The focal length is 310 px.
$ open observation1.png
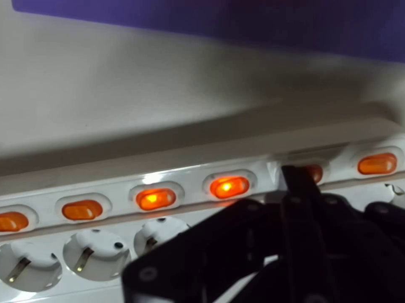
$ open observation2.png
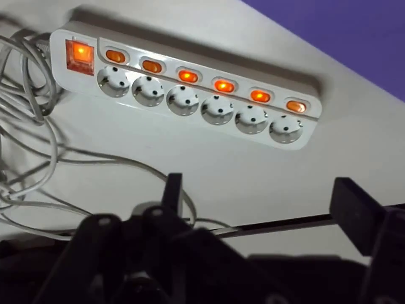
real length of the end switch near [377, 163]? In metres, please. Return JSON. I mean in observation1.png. {"estimate_m": 0.023}
